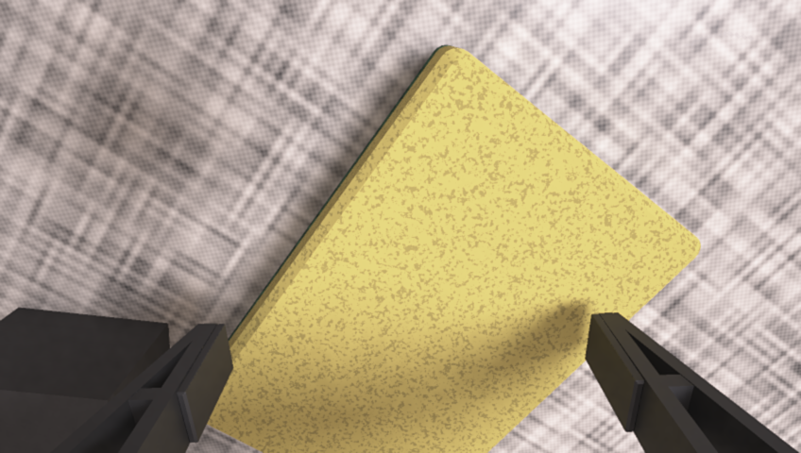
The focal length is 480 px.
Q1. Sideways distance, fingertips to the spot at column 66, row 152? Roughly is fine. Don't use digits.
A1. Left eight centimetres.

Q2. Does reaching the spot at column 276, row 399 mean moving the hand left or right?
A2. Left.

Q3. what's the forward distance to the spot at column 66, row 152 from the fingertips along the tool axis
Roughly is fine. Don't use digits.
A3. Three centimetres.

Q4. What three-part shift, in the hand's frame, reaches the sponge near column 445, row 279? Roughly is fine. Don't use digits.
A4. Right one centimetre, up one centimetre, forward one centimetre.

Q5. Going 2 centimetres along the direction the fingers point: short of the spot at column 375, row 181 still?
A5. No.

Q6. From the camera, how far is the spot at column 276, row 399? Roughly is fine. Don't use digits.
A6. Eleven centimetres.

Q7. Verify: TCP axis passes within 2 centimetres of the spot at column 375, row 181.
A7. No.

